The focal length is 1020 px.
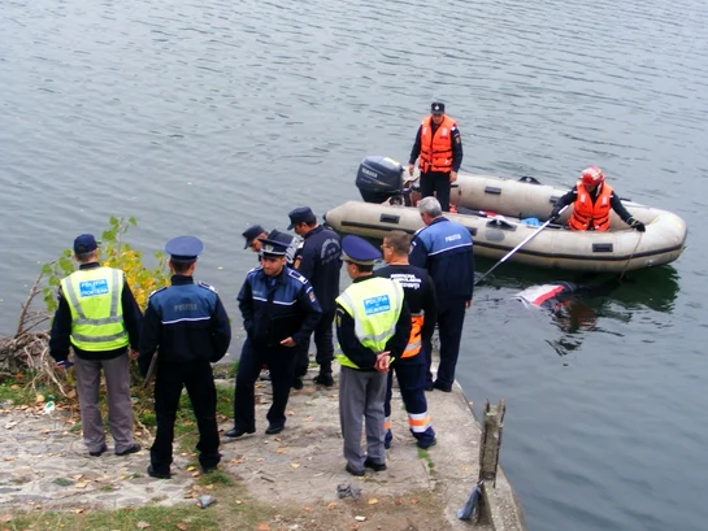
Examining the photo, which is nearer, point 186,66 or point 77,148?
point 77,148

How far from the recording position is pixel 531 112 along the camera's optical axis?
22.8 metres

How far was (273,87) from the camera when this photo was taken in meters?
22.8

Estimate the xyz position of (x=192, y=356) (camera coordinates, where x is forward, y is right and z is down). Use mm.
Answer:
(7348, -1162, 656)

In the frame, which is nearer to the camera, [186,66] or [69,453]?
[69,453]

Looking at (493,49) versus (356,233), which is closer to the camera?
(356,233)

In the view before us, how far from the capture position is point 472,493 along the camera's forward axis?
23.6ft

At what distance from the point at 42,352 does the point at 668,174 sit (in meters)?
13.9

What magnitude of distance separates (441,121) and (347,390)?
8.00m

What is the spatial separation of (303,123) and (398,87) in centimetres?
362

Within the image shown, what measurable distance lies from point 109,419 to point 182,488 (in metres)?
0.96

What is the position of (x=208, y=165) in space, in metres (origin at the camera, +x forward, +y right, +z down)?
(18.59, -2.65, -1.82)

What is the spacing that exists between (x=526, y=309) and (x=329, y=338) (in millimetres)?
4866

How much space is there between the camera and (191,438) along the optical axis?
28.0 feet

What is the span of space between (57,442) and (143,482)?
50.1 inches

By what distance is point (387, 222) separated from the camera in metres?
15.6

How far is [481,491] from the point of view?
7.22 metres

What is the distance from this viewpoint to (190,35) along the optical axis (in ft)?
84.8

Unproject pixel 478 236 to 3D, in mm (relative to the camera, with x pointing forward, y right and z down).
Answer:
(15279, 1871, -429)

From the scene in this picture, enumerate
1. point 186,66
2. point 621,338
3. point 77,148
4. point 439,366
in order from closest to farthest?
point 439,366, point 621,338, point 77,148, point 186,66

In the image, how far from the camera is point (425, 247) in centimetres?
906

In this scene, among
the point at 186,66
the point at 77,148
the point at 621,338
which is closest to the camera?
the point at 621,338

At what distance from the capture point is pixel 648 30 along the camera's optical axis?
1184 inches
